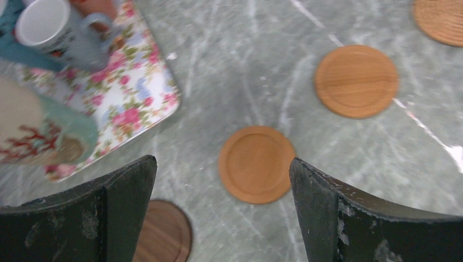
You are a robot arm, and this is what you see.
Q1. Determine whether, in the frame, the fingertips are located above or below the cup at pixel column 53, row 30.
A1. The fingertips appear below the cup at pixel column 53, row 30 in the frame.

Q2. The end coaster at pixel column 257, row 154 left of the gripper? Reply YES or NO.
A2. NO.

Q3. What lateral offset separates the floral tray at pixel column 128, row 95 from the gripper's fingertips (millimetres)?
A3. Maybe 141 mm to the left.

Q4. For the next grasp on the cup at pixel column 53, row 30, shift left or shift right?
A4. Pretty sure it's left.

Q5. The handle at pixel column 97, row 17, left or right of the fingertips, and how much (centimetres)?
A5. Best guess: 15.8 cm to the left.

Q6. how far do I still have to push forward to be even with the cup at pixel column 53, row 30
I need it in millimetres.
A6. Roughly 181 mm.

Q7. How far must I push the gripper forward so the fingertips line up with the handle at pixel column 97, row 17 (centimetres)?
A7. I'd say 20.4 cm.

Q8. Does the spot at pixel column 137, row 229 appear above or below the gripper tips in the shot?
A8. The spot at pixel column 137, row 229 appears below the gripper tips in the shot.

